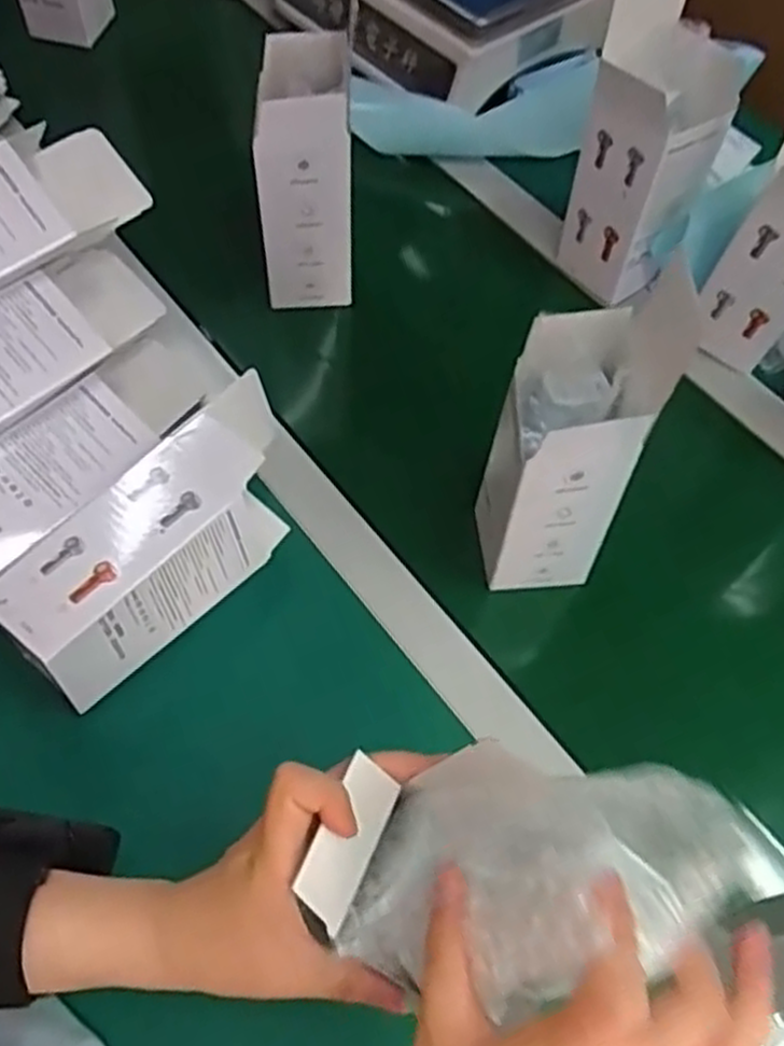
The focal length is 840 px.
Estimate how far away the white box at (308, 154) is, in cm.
66.0
